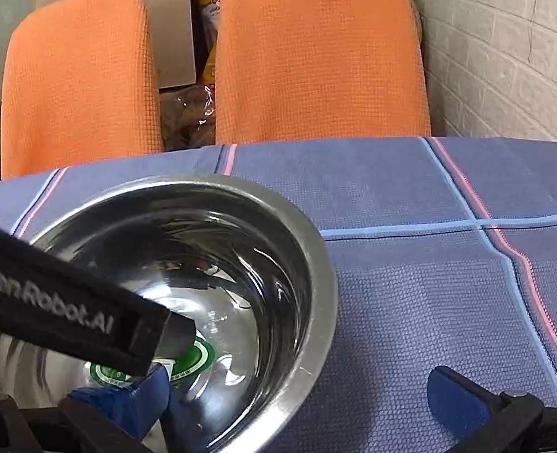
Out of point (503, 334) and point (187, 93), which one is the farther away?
Point (187, 93)
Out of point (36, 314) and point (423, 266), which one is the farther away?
Point (423, 266)
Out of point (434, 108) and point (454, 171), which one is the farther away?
Point (434, 108)
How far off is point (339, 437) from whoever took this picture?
~0.135m
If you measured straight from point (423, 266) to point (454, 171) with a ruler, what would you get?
~0.111m
